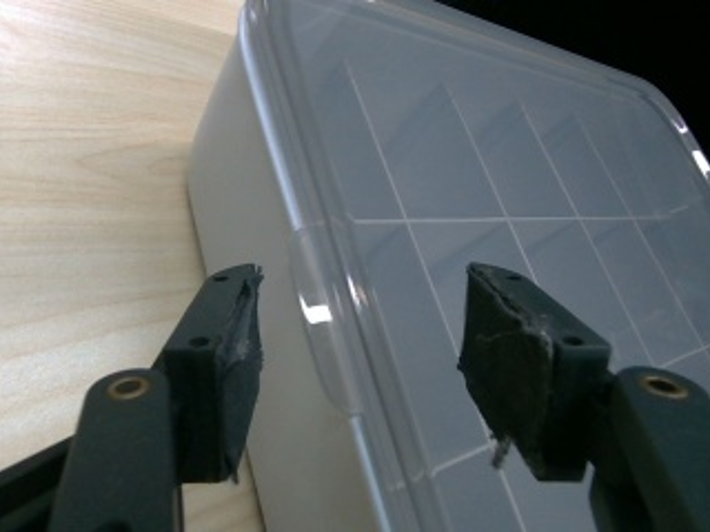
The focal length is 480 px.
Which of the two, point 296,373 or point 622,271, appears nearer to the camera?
point 296,373

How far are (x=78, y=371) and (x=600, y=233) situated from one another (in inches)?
9.66

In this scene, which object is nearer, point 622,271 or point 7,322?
point 7,322

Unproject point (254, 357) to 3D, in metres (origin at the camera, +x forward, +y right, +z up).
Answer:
(0.089, -0.019, -0.017)

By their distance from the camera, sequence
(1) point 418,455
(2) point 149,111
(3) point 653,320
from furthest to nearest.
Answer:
(3) point 653,320
(2) point 149,111
(1) point 418,455

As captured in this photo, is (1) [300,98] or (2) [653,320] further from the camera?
(2) [653,320]

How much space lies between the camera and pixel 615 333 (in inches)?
9.23

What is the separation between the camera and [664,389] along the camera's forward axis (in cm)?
6.7

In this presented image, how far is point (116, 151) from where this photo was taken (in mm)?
185

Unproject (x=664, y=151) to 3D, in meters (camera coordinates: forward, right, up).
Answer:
(0.312, 0.193, 0.071)

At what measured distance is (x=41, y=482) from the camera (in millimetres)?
60

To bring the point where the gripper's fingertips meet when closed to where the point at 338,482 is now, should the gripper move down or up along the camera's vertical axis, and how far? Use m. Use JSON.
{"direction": "down", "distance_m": 0.046}

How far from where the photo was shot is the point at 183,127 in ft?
0.681

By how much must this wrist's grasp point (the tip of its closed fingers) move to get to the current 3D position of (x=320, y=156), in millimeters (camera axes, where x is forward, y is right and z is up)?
(19, -12, 38)

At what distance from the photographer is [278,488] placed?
5.75 inches

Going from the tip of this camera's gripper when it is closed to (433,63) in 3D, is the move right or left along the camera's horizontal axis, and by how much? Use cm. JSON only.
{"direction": "right", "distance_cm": 3.3}

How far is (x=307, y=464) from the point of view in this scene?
0.131 m

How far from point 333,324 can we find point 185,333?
0.045 metres

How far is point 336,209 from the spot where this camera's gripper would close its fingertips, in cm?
2.7

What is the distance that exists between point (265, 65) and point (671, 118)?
0.290m

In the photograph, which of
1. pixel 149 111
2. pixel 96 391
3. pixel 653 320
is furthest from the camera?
pixel 653 320

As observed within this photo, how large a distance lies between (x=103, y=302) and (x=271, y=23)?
107 millimetres

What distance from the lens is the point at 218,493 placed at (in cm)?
15.7

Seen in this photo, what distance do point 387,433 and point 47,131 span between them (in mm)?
163

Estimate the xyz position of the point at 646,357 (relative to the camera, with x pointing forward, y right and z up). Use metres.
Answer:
(0.239, 0.139, -0.044)

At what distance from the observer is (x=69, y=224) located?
16.3 centimetres

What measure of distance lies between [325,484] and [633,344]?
7.16 inches
